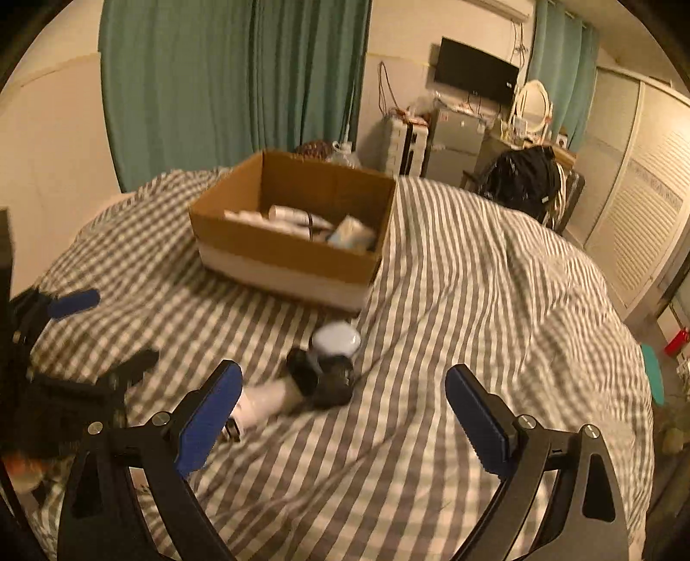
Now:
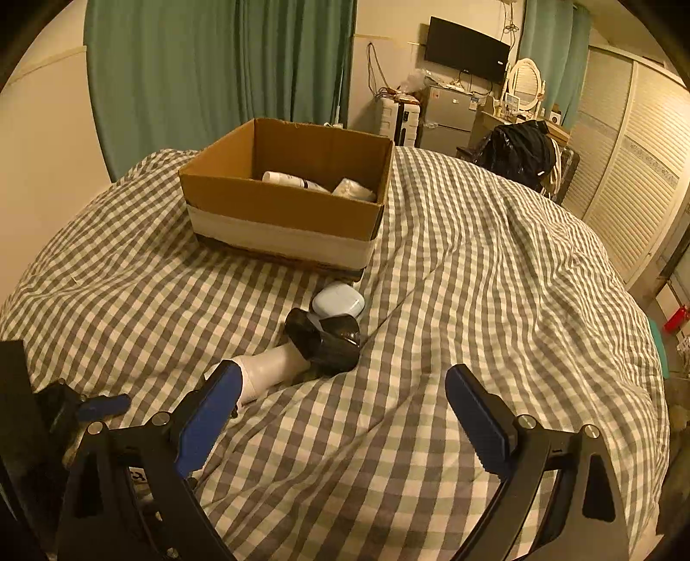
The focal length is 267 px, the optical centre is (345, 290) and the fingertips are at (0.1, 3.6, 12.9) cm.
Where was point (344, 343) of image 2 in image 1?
[339, 380]
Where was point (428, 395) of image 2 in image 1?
[409, 435]
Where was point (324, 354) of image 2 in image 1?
[320, 389]
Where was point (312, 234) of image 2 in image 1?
[314, 277]
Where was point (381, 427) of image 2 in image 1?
[367, 459]
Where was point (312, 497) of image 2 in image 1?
[303, 514]
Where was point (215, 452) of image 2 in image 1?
[219, 471]
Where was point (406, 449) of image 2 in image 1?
[386, 480]
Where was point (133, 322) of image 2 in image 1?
[144, 349]
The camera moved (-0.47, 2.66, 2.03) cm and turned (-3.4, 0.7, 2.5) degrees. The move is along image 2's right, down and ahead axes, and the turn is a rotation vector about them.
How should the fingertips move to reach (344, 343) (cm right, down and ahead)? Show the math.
Same point in image 1: (339, 380)
Lens distortion: too large to triangulate
Estimated depth ≈ 21.8 cm
Right of the camera = (x - centre x) · depth / focal length = (344 - 345) · 21.8 / 267 = -0.1 cm
Down from the camera = (y - centre y) · depth / focal length = (343 - 290) · 21.8 / 267 = 4.3 cm
From the fingertips = (right, down, depth) - fingertips = (-0.1, 4.3, 21.8) - (0.1, 3.6, 12.9) = (-0.2, 0.7, 8.9) cm
Would the fingertips close on that exact spot? no
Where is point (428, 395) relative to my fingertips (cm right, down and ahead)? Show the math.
Same point in image 1: (409, 435)
Lens distortion: too large to triangulate
Estimated depth ≈ 17.5 cm
Right of the camera ≈ 6.0 cm
Down from the camera ≈ 7.6 cm
From the fingertips = (right, down, depth) - fingertips = (6.0, 7.6, 17.5) - (0.1, 3.6, 12.9) = (5.9, 4.0, 4.6) cm
Would the fingertips close on that exact spot? no
